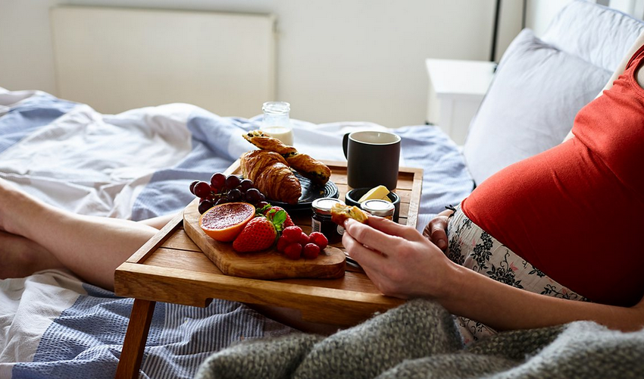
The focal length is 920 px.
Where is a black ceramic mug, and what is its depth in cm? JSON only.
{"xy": [371, 158], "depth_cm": 166.2}
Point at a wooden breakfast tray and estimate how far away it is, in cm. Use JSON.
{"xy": [305, 295], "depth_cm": 132.4}
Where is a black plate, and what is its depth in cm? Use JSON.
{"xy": [308, 195], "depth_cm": 161.7}
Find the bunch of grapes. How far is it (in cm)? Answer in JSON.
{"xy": [226, 192], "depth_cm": 152.4}
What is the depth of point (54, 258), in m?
1.708
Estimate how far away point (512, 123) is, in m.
2.013
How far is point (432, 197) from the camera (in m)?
1.984
